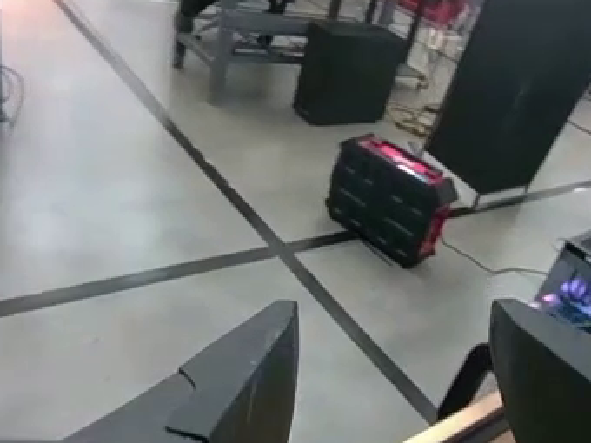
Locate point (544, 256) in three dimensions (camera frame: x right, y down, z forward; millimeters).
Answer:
(1257, 175, 2721)

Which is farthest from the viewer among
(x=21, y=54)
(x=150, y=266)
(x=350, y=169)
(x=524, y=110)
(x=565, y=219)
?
(x=21, y=54)

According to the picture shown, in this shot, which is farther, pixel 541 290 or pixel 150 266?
pixel 150 266

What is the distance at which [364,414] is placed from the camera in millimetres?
1699

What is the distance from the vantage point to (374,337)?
6.551 ft

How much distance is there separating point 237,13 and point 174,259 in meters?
1.816

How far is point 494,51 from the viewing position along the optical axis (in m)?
2.847

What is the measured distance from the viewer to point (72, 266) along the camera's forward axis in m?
2.035

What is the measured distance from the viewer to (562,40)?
2.655 m

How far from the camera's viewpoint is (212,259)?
2210 mm

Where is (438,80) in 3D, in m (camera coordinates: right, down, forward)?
(1.163, -1.137, 4.466)

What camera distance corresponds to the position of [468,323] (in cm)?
215.2

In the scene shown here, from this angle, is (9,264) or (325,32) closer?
(9,264)

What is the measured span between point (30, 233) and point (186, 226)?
56.6 cm

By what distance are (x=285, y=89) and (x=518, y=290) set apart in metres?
2.256

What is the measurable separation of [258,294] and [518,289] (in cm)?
118.4

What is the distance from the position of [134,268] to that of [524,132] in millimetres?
2105

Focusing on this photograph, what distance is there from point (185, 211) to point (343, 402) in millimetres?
1127

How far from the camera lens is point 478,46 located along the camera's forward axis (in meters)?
2.927

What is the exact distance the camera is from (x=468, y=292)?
7.658ft

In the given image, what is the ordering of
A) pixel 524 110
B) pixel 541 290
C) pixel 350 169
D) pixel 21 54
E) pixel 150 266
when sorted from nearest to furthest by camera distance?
pixel 541 290
pixel 150 266
pixel 350 169
pixel 524 110
pixel 21 54

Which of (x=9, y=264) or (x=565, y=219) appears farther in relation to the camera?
(x=565, y=219)

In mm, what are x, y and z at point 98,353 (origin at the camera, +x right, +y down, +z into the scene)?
(-581, 394, 1730)
